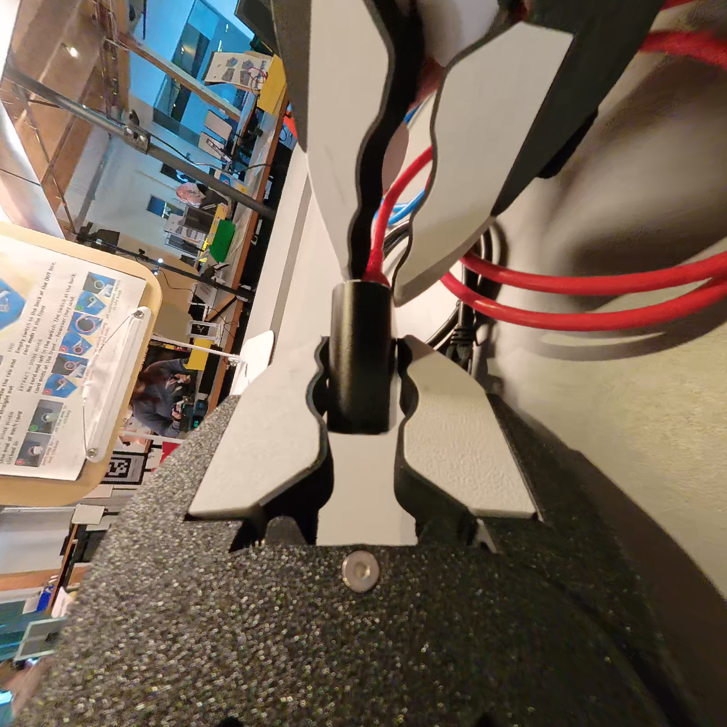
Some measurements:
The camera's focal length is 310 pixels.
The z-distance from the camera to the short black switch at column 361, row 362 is 9 centimeters.
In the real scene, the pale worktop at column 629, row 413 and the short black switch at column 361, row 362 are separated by 10 centimeters, point to point.
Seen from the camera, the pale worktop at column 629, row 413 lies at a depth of 11 centimeters.
